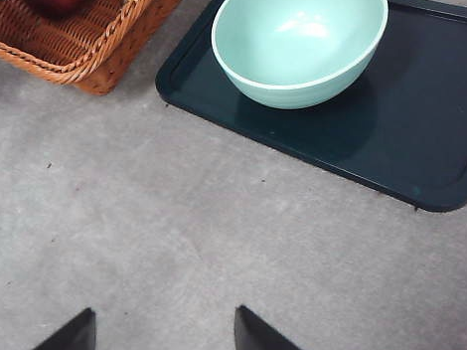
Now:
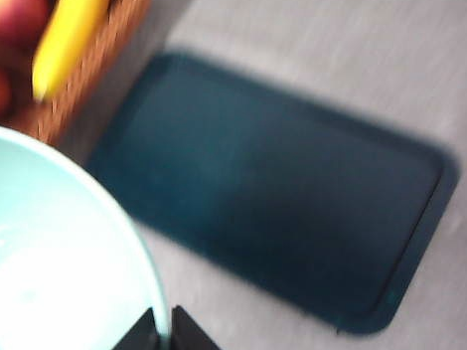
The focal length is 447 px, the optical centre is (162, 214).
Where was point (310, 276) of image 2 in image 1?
[386, 155]
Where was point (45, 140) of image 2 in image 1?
[127, 29]
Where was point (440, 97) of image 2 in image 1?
out of view
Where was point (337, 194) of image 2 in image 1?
[417, 80]
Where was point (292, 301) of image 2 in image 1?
[366, 178]
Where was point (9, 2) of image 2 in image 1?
out of view
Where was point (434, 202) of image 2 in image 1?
out of view
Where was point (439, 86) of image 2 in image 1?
out of view
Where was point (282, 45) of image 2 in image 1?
out of view
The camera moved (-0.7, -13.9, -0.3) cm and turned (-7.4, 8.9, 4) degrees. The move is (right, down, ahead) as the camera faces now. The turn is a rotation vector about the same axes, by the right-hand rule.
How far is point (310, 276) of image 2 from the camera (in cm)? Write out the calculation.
Same point in image 1: (386, 155)
Lens distortion: small
With the camera's turn undone = (386, 155) rotated by (7.4, -8.9, -4) degrees = (303, 88)
Shift in y = 88 − 276 = -188 px
Pixels from centre = 88 − 214 = -126 px
Depth = (focal length × move down − pixels from centre × move ahead) ÷ shift = (447 × (-13.9) − (-126) × (-0.3)) ÷ (-188) = (-6213.3 − 37.8) ÷ (-188) = -6251.1 ÷ (-188) = 33.3 cm
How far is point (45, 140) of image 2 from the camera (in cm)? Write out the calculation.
Same point in image 1: (127, 29)
Lens distortion: small
With the camera's turn undone = (127, 29) rotated by (7.4, -8.9, -4) degrees = (34, -44)
Shift in y = -44 − 140 = -184 px
Pixels from centre = -44 − 214 = -258 px
Depth = (focal length × move down − pixels from centre × move ahead) ÷ shift = (447 × (-13.9) − (-258) × (-0.3)) ÷ (-184) = (-6213.3 − 77.4) ÷ (-184) = -6290.7 ÷ (-184) = 34.2 cm
